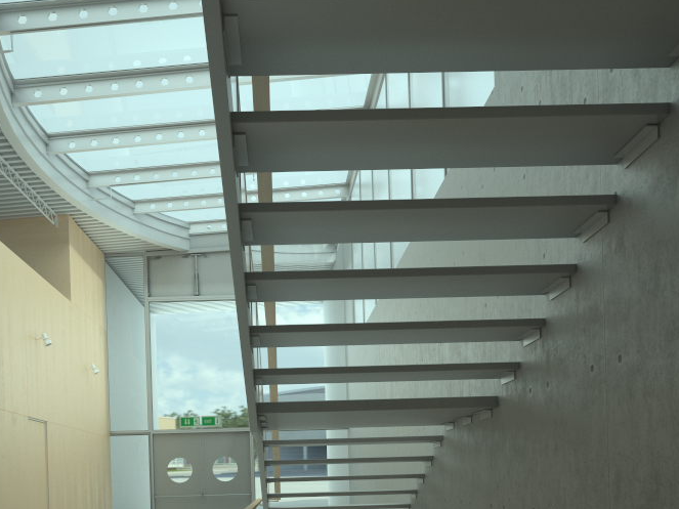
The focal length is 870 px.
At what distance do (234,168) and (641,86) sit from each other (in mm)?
1545

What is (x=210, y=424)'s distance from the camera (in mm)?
16799

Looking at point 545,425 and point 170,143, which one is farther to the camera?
point 170,143

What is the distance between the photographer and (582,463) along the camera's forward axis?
3923mm

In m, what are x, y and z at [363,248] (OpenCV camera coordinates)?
(0.37, -0.07, 14.21)

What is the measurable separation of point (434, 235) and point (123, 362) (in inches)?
551

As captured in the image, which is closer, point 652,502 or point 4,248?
point 652,502

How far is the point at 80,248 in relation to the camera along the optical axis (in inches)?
604

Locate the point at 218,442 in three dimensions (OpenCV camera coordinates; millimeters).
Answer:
(-2375, 3629, 16808)

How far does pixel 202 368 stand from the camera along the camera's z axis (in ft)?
56.2

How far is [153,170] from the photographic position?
570 inches

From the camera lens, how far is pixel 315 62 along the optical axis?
3154mm

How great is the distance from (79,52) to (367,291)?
7.25 m

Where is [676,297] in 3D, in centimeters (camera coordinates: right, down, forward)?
(116, 16, 312)

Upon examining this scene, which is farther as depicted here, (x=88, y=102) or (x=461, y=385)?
(x=88, y=102)

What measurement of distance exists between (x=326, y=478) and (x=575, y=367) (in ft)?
14.4

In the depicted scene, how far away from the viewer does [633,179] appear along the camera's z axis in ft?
11.7

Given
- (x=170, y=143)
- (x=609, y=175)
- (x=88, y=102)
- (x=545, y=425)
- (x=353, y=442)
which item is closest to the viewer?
(x=609, y=175)

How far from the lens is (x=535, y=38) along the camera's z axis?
10.1ft

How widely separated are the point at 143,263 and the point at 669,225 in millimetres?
15163

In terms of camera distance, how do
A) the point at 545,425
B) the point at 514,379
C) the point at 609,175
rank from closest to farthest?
the point at 609,175 < the point at 545,425 < the point at 514,379

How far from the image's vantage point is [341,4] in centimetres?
282

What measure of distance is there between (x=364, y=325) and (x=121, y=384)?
13352 millimetres
